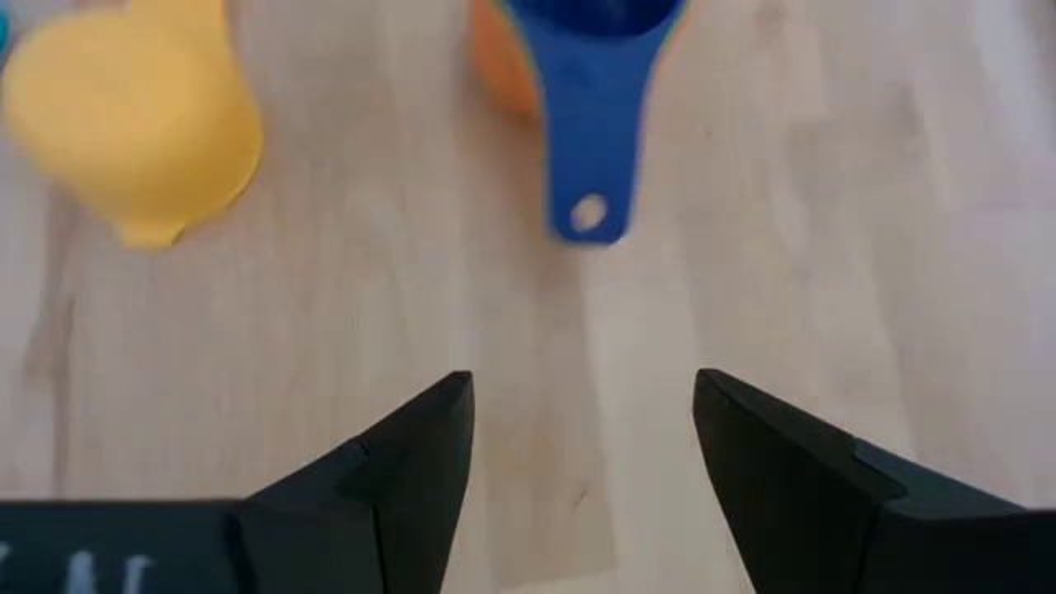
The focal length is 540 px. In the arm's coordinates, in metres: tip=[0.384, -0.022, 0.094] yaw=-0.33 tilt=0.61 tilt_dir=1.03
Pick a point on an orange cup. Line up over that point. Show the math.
Orange cup: pixel (499, 75)
Spot straight below the gripper: (520, 408)
Offset right in the image: about -0.012 m
Offset up in the image: about 0.126 m
Image right, in the arm's axes = (cos(yaw), sin(yaw)) = (cos(-0.33), sin(-0.33)) = (0.946, -0.324)
Image up, in the arm's axes = (-sin(yaw), cos(yaw)) = (0.324, 0.946)
Move = offset right * image right + offset up * image up = -0.012 * (0.946, -0.324) + 0.126 * (0.324, 0.946) = (0.029, 0.123) m
Goal = tip + move = (0.384, -0.022) + (0.029, 0.123) = (0.413, 0.101) m
Length of the move = sqrt(0.029^2 + 0.123^2) = 0.126 m
Lined up already (within 0.02 m)? 0.126 >= 0.02, so no
